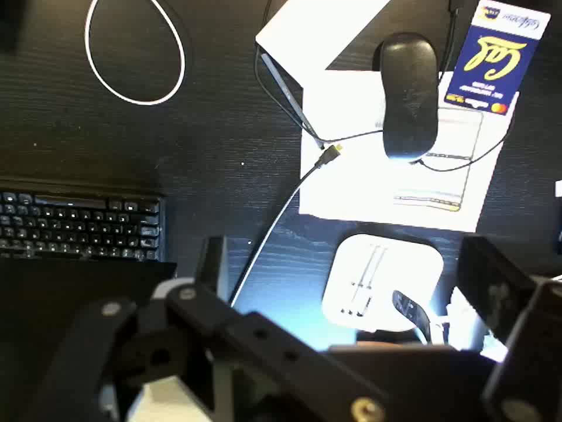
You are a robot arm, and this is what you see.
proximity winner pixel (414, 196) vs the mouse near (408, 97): The mouse near (408, 97)
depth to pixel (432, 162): 643 mm
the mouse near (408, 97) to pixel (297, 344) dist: 528 mm
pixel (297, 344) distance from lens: 88 mm
